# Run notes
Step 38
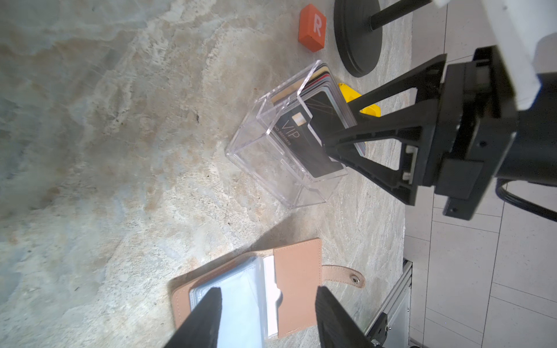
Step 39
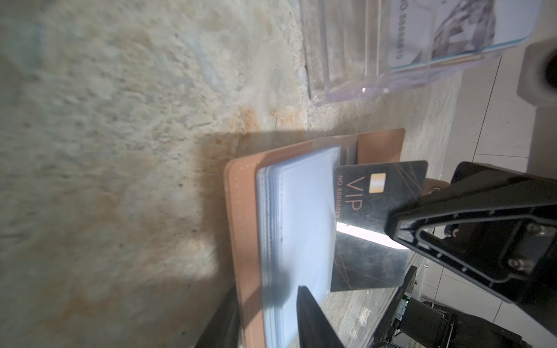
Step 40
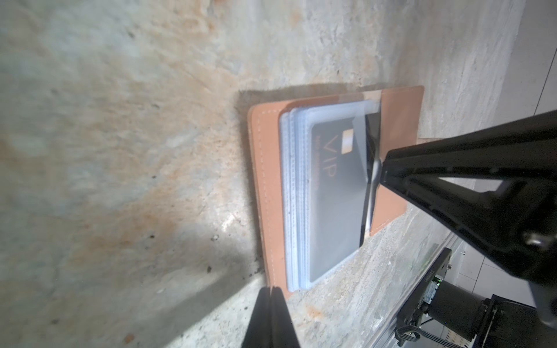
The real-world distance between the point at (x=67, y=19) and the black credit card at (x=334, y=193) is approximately 0.114 meters.
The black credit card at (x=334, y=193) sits 0.110 meters from the camera.
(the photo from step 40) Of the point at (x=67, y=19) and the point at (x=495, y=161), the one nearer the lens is the point at (x=67, y=19).
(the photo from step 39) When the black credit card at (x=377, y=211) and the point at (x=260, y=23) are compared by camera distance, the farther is the black credit card at (x=377, y=211).
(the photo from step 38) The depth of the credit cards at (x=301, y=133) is 0.175 meters.
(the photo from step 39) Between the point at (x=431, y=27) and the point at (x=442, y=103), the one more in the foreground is the point at (x=431, y=27).
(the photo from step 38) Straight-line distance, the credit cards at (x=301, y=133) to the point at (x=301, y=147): 0.017 meters.
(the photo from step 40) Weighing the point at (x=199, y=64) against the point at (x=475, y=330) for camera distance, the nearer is the point at (x=199, y=64).
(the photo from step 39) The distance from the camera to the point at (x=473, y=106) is 0.472 meters.
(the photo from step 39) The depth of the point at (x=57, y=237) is 0.049 meters.
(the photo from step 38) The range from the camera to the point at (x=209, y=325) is 0.074 meters.
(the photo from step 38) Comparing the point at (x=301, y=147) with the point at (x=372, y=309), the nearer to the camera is the point at (x=301, y=147).
